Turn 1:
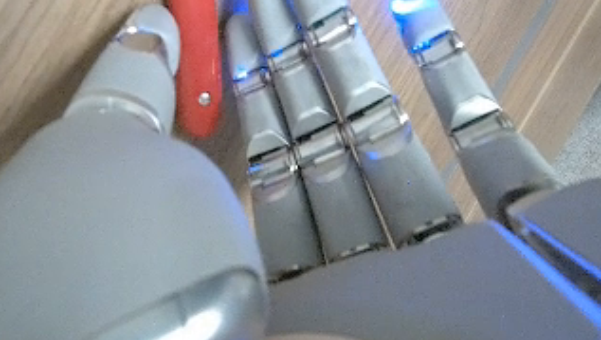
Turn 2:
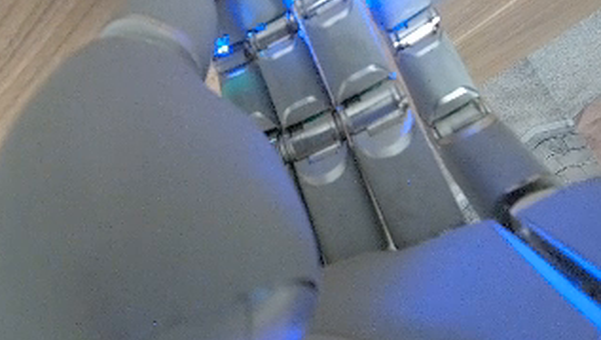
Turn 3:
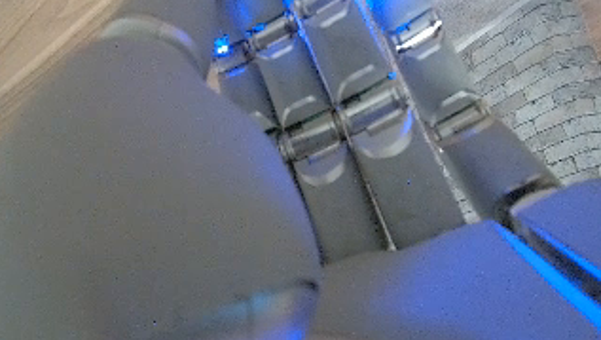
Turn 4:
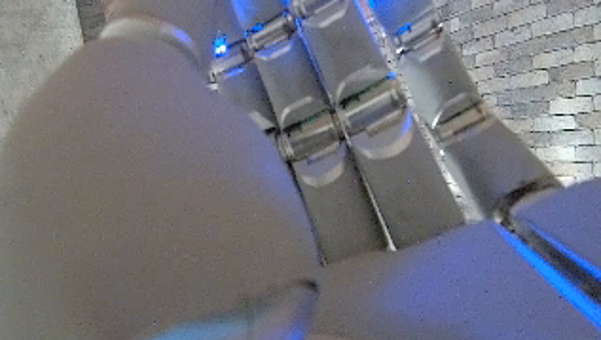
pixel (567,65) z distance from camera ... 52.7 centimetres
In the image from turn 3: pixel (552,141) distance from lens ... 56.9 centimetres
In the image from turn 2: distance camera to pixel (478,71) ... 53.4 centimetres
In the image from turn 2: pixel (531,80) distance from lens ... 59.9 centimetres
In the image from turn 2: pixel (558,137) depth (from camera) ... 57.9 centimetres
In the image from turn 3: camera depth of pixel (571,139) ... 56.2 centimetres
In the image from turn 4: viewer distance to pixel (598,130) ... 53.7 centimetres
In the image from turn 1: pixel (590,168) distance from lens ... 57.1 centimetres
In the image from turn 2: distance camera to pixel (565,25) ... 53.1 centimetres
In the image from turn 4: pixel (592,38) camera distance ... 50.8 centimetres
